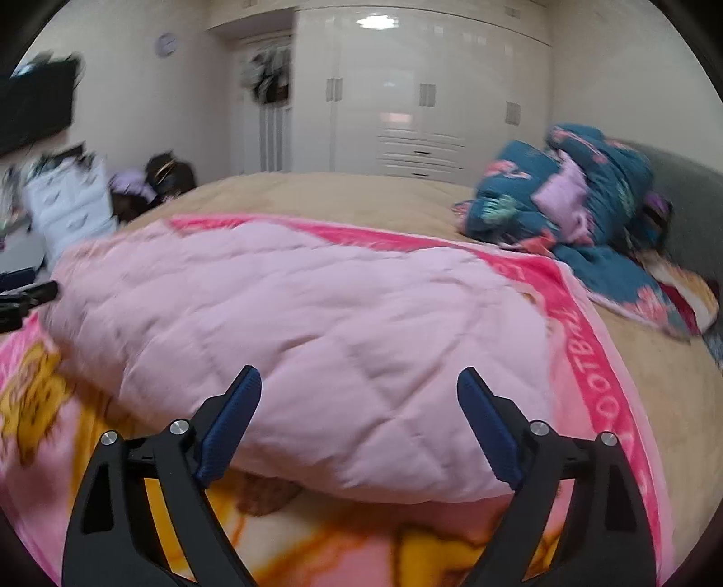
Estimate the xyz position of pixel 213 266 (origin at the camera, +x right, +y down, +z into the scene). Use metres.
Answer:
(-0.137, -0.028, 0.234)

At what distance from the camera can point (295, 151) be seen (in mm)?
2272

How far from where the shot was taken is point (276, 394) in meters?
0.143

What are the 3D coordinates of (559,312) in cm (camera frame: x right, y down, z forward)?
(33.4, 2.6, 37.6)

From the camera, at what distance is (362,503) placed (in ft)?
0.539

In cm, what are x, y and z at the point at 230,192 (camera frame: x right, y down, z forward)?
(-55.1, -44.7, 103.5)

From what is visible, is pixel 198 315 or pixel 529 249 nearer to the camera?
pixel 198 315

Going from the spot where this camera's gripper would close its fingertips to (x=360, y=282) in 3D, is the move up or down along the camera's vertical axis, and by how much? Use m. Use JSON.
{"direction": "up", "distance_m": 0.048}

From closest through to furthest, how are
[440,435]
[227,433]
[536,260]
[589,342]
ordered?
[227,433] < [440,435] < [589,342] < [536,260]

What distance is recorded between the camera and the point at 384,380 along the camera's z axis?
15.1 cm

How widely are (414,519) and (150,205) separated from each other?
194.4cm

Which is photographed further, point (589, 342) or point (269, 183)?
point (269, 183)

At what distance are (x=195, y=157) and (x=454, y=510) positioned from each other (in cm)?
316.7

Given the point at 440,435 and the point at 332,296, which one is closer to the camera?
the point at 440,435

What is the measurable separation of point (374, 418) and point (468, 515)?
0.125 m

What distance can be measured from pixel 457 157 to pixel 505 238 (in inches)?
76.59

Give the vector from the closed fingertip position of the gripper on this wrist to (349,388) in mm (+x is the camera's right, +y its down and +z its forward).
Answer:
(-7, 14, 18)

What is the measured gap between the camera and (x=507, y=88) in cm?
169.6

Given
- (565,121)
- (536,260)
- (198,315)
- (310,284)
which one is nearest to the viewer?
(198,315)

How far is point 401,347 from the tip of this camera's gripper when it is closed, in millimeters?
45

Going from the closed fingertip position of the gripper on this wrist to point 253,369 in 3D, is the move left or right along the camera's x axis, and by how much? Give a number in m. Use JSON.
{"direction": "left", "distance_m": 0.044}

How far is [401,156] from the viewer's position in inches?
87.63

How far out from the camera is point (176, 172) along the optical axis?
66.66 inches

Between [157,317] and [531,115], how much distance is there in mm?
2930

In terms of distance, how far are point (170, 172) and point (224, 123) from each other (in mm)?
1412

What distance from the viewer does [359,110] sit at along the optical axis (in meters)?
2.029

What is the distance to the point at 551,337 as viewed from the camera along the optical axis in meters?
0.303
